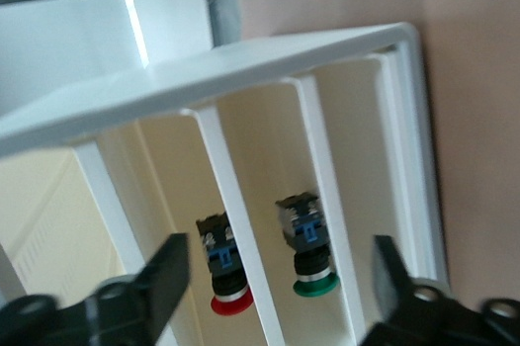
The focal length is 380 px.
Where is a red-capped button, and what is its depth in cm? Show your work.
Location: (229, 273)
Edge pixels: (206, 217), (235, 314)
Span in the image = √((235 - 206)² + (314 - 217)²) = 101 px
Physical span ≈ 8.2 cm
Depth = focal length · physical span / span in the image = 380 · 8.2 / 101 = 30.9 cm
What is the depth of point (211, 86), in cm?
21.4
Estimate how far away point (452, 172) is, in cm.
28.8
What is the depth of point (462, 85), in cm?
25.5
